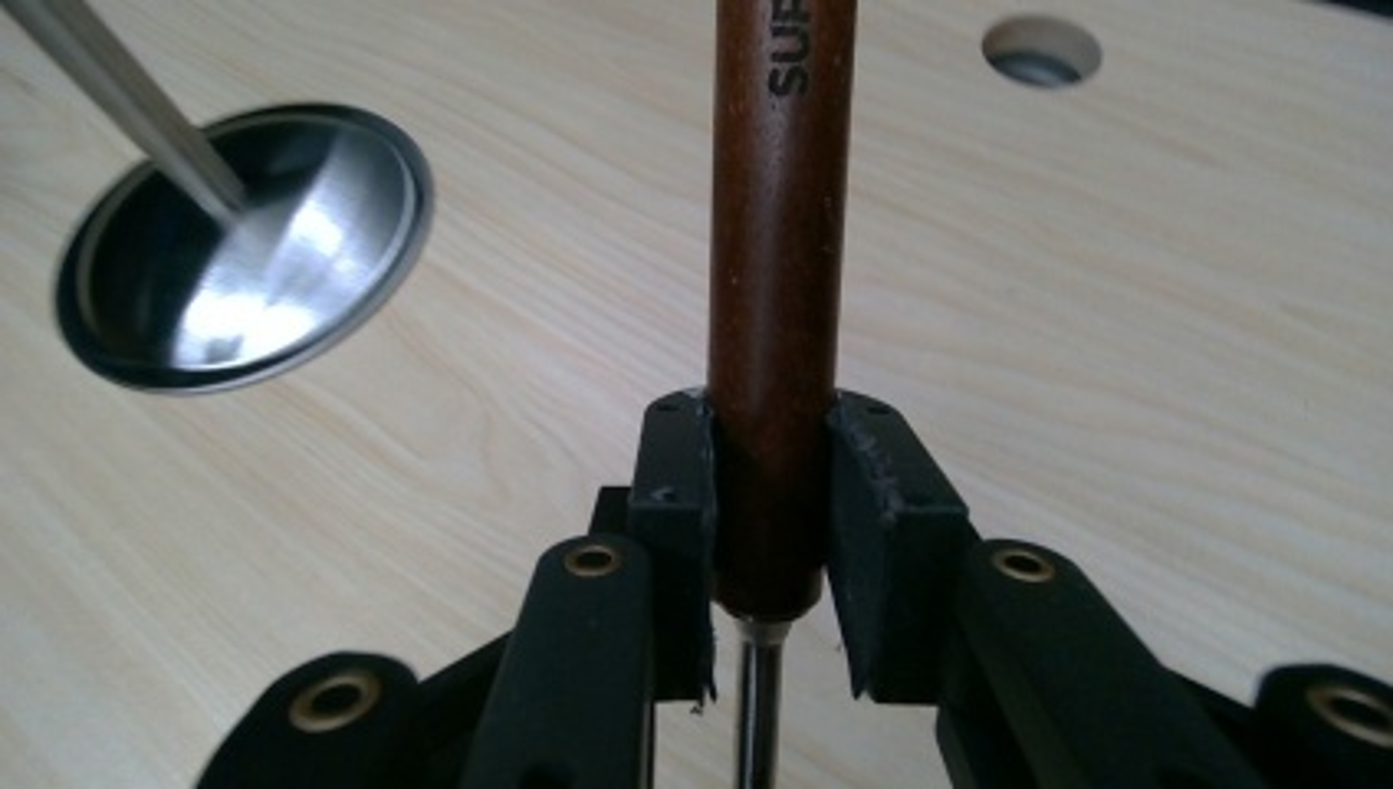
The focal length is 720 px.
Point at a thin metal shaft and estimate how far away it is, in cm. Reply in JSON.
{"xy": [80, 41], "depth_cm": 21.0}
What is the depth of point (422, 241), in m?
0.274
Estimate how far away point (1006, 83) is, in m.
0.286
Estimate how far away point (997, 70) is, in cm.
29.5
